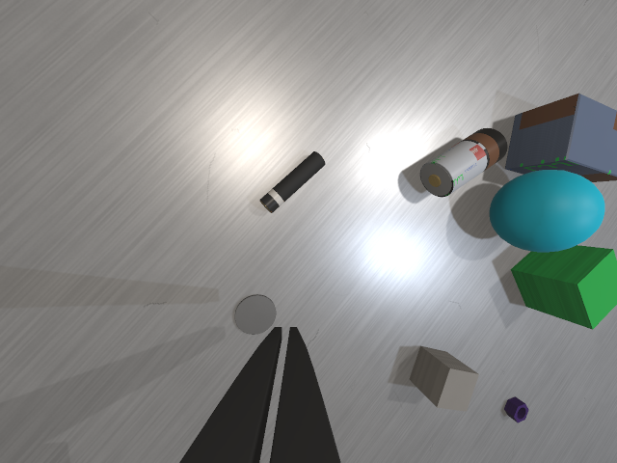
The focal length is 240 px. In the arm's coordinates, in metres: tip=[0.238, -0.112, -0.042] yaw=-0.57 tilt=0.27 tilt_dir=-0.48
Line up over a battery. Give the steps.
Battery: at (292, 181)
Where the gripper would land: (274, 301)
Offset right in the picture ≈ 0.008 m
Offset up in the picture ≈ 0.074 m
Picture right, in the arm's axes = (cos(yaw), sin(yaw)) = (cos(-0.57), sin(-0.57)) = (0.842, -0.540)
Picture up, in the arm's axes = (-sin(yaw), cos(yaw)) = (0.540, 0.842)
Move = offset right × picture right + offset up × picture up = 0.008 × (0.842, -0.540) + 0.074 × (0.540, 0.842) = (0.047, 0.058) m
New position = tip + move = (0.238, -0.112) + (0.047, 0.058) = (0.285, -0.054) m
Length of the move = √(0.047² + 0.058²) = 0.075 m
Already lined up (within 0.02 m)? 0.075 ≥ 0.02, so no
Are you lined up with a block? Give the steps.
Block: at (443, 379)
Where the gripper would land: (274, 301)
Offset right in the picture ≈ 0.109 m
Offset up in the picture ≈ -0.055 m
Picture right, in the arm's axes = (cos(yaw), sin(yaw)) = (cos(-0.57), sin(-0.57)) = (0.842, -0.540)
Picture up, in the arm's axes = (-sin(yaw), cos(yaw)) = (0.540, 0.842)
Move = offset right × picture right + offset up × picture up = 0.109 × (0.842, -0.540) + (-0.055) × (0.540, 0.842) = (0.062, -0.105) m
New position = tip + move = (0.238, -0.112) + (0.062, -0.105) = (0.300, -0.217) m
Length of the move = √(0.062² + (-0.105)²) = 0.122 m
Lined up (within 0.02 m)? 0.122 ≥ 0.02, so no
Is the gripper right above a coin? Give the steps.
Coin: at (254, 314)
Where the gripper would land: (274, 301)
Offset right in the picture ≈ -0.013 m
Offset up in the picture ≈ -0.006 m
Picture right, in the arm's axes = (cos(yaw), sin(yaw)) = (cos(-0.57), sin(-0.57)) = (0.842, -0.540)
Picture up, in the arm's axes = (-sin(yaw), cos(yaw)) = (0.540, 0.842)
Move = offset right × picture right + offset up × picture up = -0.013 × (0.842, -0.540) + (-0.006) × (0.540, 0.842) = (-0.014, 0.002) m
New position = tip + move = (0.238, -0.112) + (-0.014, 0.002) = (0.224, -0.110) m
Length of the move = √((-0.014)² + 0.002²) = 0.014 m
Lined up (within 0.02 m)? 0.014 < 0.02, so yes
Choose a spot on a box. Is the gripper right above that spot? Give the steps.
Box: at (566, 139)
Where the gripper would land: (274, 301)
Offset right in the picture ≈ 0.186 m
Offset up in the picture ≈ 0.105 m
Picture right, in the arm's axes = (cos(yaw), sin(yaw)) = (cos(-0.57), sin(-0.57)) = (0.842, -0.540)
Picture up, in the arm's axes = (-sin(yaw), cos(yaw)) = (0.540, 0.842)
Move = offset right × picture right + offset up × picture up = 0.186 × (0.842, -0.540) + 0.105 × (0.540, 0.842) = (0.213, -0.012) m
New position = tip + move = (0.238, -0.112) + (0.213, -0.012) = (0.451, -0.124) m
Length of the move = √(0.213² + (-0.012)²) = 0.213 m
Lined up (within 0.02 m)? 0.213 ≥ 0.02, so no
